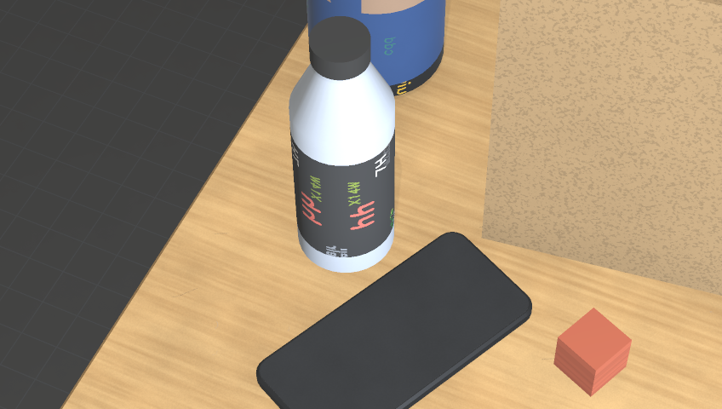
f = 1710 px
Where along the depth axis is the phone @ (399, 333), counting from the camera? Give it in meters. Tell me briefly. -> 0.904 m, roughly.
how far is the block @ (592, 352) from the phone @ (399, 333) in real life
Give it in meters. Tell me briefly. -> About 0.103 m apart.
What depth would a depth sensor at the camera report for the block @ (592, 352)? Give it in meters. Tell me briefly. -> The depth is 0.874 m.
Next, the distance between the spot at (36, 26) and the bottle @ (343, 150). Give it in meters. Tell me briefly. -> The distance is about 1.228 m.
